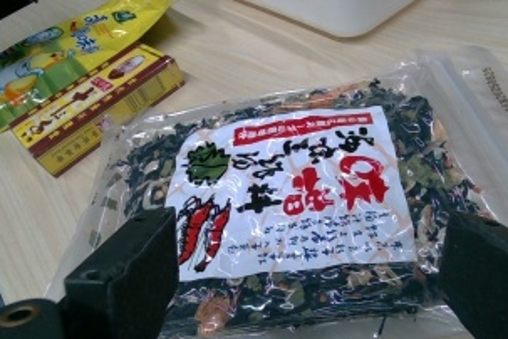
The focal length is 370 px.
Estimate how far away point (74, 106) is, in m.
0.260
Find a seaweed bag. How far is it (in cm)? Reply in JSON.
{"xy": [44, 62], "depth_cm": 32.4}
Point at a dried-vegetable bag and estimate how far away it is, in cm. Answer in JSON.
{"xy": [314, 180], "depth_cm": 17.6}
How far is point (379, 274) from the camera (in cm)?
14.3
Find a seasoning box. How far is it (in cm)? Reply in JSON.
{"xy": [138, 76], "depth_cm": 26.7}
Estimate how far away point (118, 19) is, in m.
0.362
